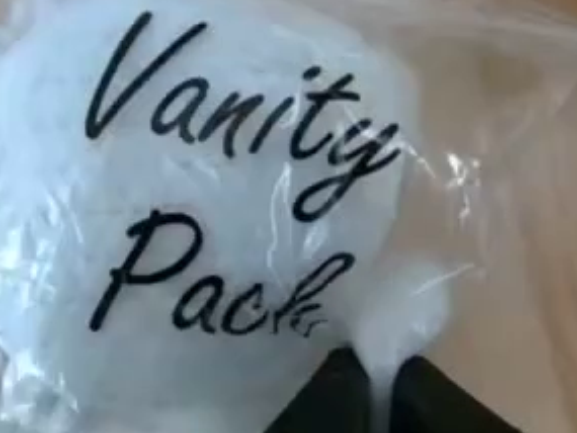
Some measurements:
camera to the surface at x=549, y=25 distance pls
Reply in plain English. It's 4.6 in away.
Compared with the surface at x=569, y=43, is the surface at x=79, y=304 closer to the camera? yep
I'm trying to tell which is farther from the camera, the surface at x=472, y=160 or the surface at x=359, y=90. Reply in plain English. I'd go with the surface at x=472, y=160.
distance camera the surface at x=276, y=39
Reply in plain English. Roughly 3.4 in from the viewpoint.
